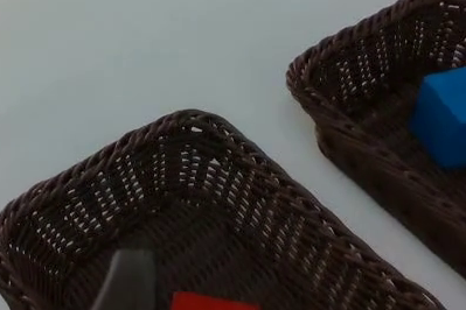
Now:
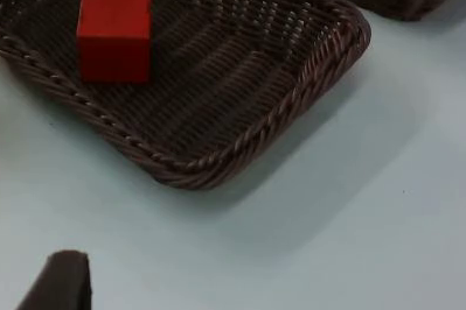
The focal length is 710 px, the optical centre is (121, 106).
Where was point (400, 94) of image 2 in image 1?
out of view
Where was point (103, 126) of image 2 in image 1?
out of view
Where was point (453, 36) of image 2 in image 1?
out of view
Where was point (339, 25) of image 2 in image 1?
out of view
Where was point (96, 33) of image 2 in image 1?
out of view
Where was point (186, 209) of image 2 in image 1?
out of view
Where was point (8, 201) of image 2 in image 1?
out of view
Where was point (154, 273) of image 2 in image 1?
out of view
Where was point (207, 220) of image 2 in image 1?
out of view
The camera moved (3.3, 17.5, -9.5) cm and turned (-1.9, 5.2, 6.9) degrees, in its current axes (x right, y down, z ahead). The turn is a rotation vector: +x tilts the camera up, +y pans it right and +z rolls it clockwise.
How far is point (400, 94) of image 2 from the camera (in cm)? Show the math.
Match in image 1: out of view, so can't triangulate
Depth by eye: about 51.3 cm
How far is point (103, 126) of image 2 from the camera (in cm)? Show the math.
Match in image 1: out of view, so can't triangulate
Depth by eye: about 43.7 cm
